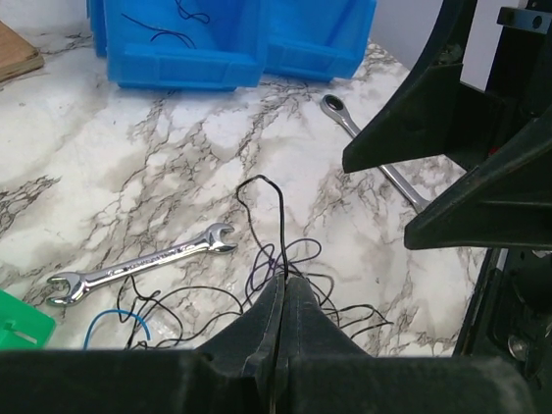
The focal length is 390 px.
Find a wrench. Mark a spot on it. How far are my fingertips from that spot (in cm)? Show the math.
Where the fingertips would meet: pixel (290, 288), depth ≈ 14.9 cm
Wrench: pixel (80, 284), depth ≈ 27.3 cm
Forward = object depth - fingertip depth = 27.3 - 14.9 = 12.4 cm
Right of the fingertips ≈ -15.5 cm
Down from the fingertips ≈ 1.3 cm
Total distance = √(forward² + right² + down²) = √(12.4² + (-15.5)² + 1.3²) = 19.9 cm
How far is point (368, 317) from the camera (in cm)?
36.9
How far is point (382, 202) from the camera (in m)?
0.460
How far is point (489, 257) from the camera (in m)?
0.498
